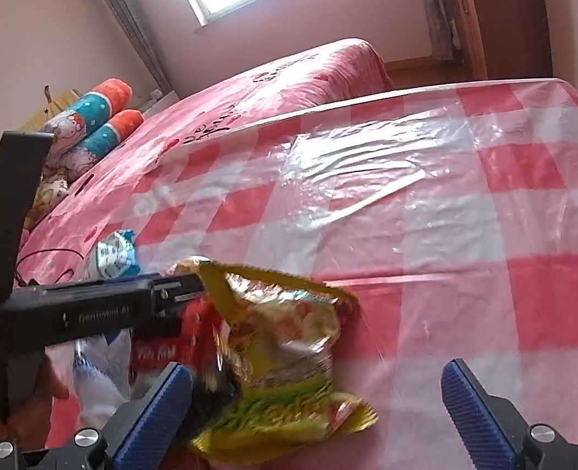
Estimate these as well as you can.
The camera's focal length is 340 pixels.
Query: Let me know the depth of point <508, 241>. (in inches) Number only.
Result: 6.3
Query: How far is point <229, 77> from where the picture was taken? (in inches) Number only.
Result: 104.3
Query: From the camera, how far is point <215, 465>? (in inches) Number only.
Result: 5.4
Query: distance from camera to point <307, 239>? (in inches) Number only.
Result: 9.1
Query: Depth to point <232, 95>, please. (in inches) Number only.
Result: 48.7
Query: Guess how far point <261, 323> is from the lens. (in inches) Number only.
Result: 5.7
Query: How much distance separates the camera from point <192, 35>? (in inches) Number only.
Result: 97.1
Query: What distance is there between point <508, 241> and point <192, 35>? (in inches) Number only.
Result: 119.4
